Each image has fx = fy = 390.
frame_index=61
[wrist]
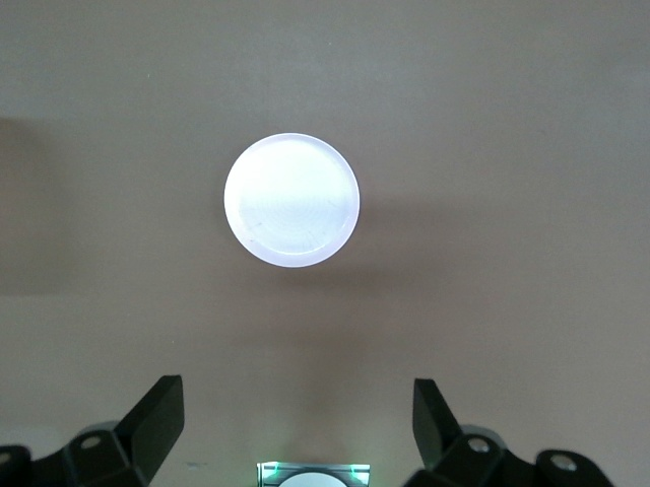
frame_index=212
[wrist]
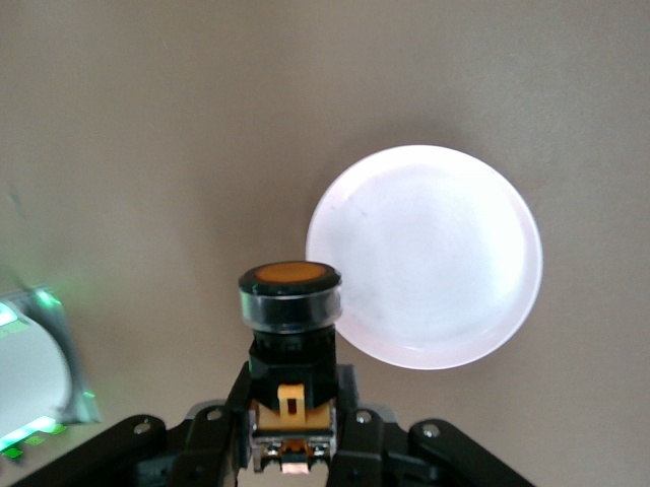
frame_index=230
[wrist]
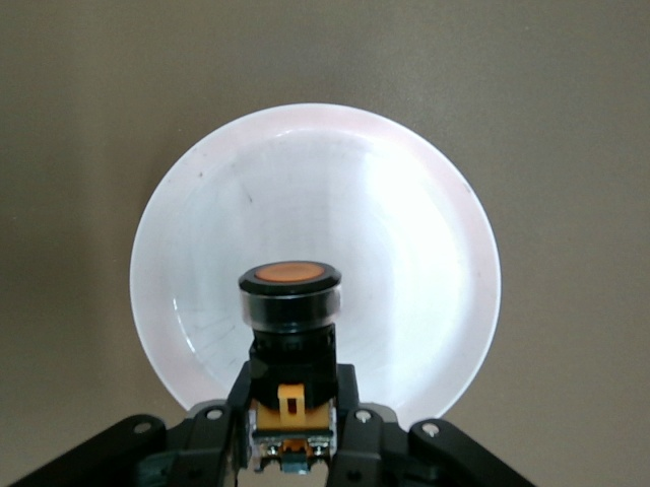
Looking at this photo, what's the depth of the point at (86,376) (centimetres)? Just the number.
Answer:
23
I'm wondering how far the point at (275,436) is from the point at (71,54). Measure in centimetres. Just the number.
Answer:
21
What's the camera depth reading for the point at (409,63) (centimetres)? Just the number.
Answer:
19
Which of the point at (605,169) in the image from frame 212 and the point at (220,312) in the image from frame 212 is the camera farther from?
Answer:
point at (220,312) in the image from frame 212
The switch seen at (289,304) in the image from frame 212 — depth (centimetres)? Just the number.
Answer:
12
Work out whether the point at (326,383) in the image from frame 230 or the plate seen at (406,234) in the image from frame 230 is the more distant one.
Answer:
plate seen at (406,234) in the image from frame 230
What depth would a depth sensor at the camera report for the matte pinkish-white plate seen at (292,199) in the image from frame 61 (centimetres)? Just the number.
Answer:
55
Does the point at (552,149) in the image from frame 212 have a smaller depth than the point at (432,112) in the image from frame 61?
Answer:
yes
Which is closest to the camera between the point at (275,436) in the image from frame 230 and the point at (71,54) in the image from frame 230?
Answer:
point at (275,436) in the image from frame 230
